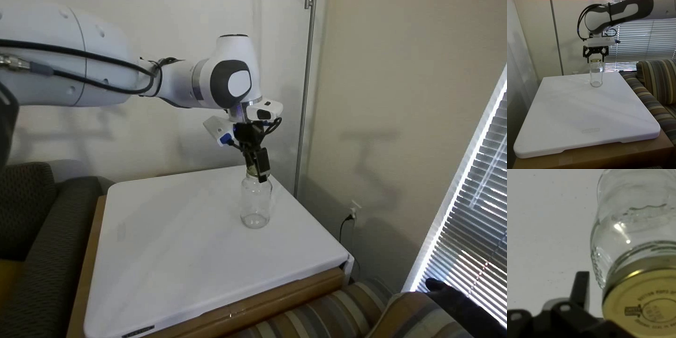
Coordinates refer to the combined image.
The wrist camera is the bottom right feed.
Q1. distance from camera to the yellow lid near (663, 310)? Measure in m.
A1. 0.165 m

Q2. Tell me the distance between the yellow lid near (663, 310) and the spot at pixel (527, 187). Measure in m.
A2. 0.204 m

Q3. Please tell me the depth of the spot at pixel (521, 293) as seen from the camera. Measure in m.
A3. 0.381 m

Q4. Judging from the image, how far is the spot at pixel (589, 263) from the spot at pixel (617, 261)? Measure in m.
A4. 0.168 m

